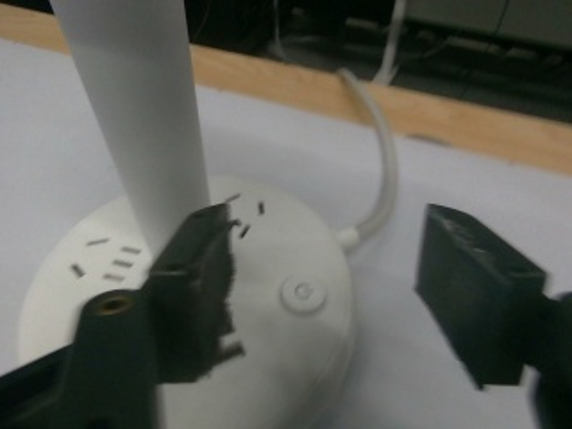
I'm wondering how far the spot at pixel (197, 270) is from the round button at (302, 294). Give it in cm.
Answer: My estimate is 7.1 centimeters.
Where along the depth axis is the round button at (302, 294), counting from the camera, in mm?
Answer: About 135 millimeters from the camera.
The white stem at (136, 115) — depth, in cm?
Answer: Roughly 8.1 centimeters.
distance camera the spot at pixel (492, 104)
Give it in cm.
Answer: It's 159.9 centimeters away.
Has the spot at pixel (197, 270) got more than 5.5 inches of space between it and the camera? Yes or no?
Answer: no
